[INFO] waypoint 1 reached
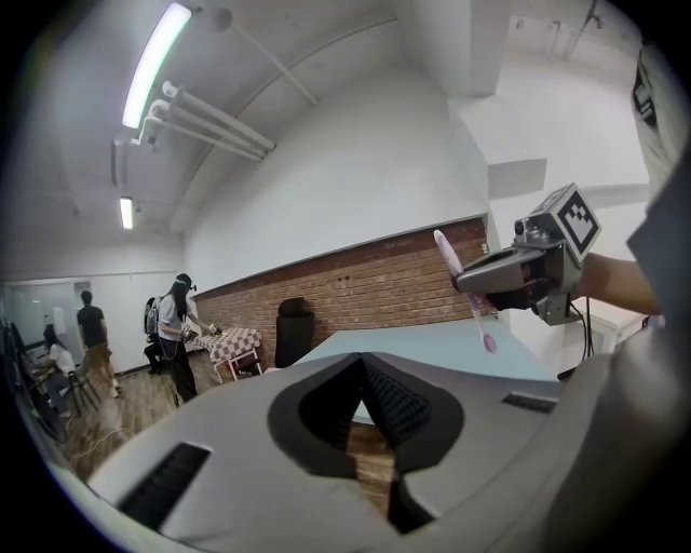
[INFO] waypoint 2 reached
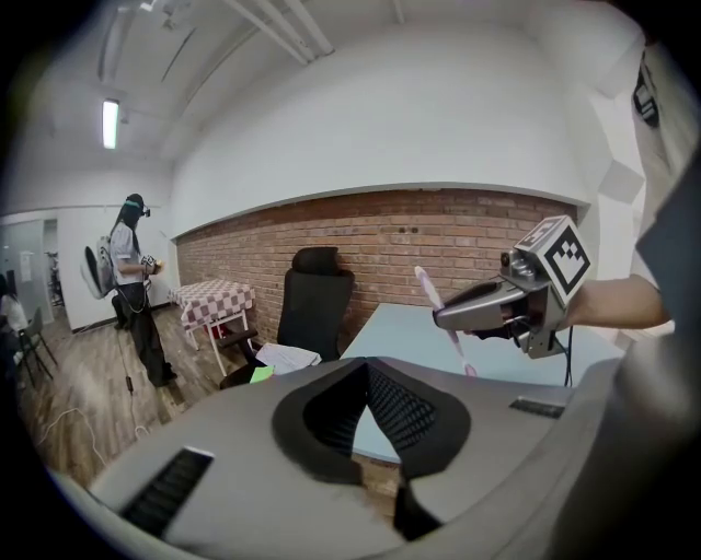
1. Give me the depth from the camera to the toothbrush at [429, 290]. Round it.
19 centimeters.
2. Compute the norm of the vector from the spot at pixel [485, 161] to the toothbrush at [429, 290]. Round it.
83 centimeters.
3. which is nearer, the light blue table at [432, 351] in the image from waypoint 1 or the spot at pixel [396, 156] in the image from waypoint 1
The light blue table at [432, 351] in the image from waypoint 1.
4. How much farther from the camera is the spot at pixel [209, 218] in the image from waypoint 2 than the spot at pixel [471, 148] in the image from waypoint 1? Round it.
67 centimeters.
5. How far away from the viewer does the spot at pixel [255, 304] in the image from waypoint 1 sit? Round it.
179 centimeters.
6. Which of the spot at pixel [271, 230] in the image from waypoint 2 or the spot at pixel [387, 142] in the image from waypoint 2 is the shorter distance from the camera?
The spot at pixel [387, 142] in the image from waypoint 2.
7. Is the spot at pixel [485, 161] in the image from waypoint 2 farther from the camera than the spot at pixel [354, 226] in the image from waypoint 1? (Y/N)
N.
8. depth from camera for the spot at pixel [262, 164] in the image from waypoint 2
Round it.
97 centimeters.
